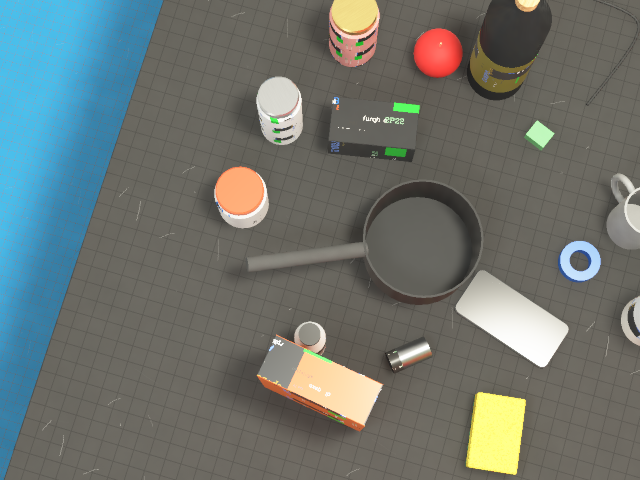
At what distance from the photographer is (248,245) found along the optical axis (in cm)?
184.7

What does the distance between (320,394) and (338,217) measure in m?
0.355

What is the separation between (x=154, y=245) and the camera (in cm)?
184.7

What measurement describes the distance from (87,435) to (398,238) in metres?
0.537

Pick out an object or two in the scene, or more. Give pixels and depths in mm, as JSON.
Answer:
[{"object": "pot", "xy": [406, 243], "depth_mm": 1842}, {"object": "block", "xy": [539, 135], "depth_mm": 1857}]

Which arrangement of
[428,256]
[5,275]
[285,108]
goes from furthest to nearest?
1. [5,275]
2. [428,256]
3. [285,108]

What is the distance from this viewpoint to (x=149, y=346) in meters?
1.820

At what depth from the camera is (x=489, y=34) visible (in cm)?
167.1

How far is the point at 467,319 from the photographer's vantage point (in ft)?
5.965

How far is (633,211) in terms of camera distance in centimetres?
185.0

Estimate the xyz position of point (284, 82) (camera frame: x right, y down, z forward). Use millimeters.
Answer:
(-50, -220, 1735)

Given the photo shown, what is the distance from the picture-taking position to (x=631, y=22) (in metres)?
1.909

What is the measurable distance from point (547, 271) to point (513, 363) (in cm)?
14.6

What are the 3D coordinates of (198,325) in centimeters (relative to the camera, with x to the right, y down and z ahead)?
(-17.8, 12.6, 182.5)

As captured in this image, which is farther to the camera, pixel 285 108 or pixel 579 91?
pixel 579 91

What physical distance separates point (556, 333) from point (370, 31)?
51.4 cm

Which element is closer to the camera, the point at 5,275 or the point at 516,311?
the point at 516,311

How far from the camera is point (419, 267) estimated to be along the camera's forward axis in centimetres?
183.6
